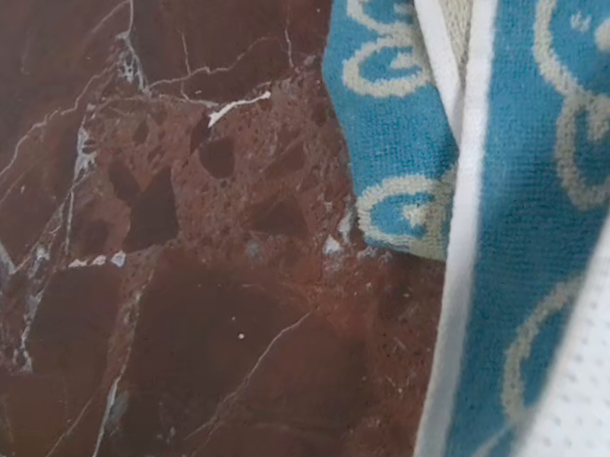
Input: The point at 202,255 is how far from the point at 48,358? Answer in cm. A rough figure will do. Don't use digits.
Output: eight centimetres
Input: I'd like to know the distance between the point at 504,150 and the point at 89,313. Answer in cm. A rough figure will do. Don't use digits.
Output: seventeen centimetres
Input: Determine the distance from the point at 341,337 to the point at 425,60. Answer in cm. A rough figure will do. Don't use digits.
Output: eight centimetres
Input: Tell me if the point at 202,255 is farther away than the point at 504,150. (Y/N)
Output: Y
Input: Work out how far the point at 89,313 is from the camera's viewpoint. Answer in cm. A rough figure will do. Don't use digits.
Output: twenty-four centimetres
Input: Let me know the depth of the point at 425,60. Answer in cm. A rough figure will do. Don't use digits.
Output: sixteen centimetres
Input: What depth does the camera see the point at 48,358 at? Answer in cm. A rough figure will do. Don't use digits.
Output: twenty-five centimetres
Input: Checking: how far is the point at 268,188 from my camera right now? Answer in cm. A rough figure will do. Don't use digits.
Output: twenty-one centimetres
